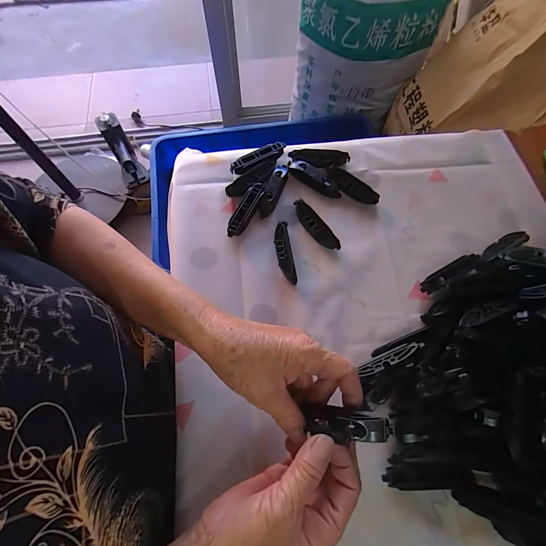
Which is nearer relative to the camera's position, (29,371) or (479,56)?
(29,371)

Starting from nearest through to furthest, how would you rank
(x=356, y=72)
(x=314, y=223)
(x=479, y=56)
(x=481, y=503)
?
(x=481, y=503)
(x=314, y=223)
(x=479, y=56)
(x=356, y=72)

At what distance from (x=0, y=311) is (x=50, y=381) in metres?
0.051

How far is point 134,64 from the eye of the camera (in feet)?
4.820

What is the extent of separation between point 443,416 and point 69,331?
1.078 ft

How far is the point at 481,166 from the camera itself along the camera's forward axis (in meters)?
0.441

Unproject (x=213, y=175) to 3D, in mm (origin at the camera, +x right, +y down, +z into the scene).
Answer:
(-81, -132, 437)

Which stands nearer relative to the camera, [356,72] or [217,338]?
[217,338]

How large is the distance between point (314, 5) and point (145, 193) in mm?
689

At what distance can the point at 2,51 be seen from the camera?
1428mm

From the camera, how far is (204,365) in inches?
13.03

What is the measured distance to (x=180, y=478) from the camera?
0.946 ft

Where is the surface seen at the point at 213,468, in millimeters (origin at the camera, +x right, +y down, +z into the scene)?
(-55, 181, 298)

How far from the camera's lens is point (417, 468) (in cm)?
29.5

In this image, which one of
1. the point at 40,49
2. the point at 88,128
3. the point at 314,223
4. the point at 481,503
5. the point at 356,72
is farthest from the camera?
the point at 40,49

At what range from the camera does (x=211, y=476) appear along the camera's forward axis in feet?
0.967

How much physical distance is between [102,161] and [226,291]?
1031 mm

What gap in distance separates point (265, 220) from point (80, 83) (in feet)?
4.649

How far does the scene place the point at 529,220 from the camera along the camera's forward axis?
39.5cm

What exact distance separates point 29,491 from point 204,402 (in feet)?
0.510

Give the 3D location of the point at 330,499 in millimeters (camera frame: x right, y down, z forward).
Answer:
(42, 163, 231)

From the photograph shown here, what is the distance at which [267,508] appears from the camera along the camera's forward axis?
8.33 inches

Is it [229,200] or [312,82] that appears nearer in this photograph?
[229,200]
